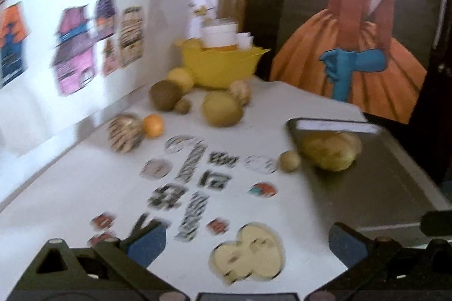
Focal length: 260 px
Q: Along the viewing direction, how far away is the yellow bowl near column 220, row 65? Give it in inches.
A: 19 in
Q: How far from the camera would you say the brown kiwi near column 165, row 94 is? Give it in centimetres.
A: 41 cm
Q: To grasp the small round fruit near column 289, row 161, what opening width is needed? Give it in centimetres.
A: 3 cm
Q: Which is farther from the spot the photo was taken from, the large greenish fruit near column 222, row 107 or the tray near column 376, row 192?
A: the large greenish fruit
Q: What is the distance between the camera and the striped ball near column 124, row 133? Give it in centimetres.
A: 28 cm
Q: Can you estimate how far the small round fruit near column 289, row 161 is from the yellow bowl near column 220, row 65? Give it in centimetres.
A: 29 cm
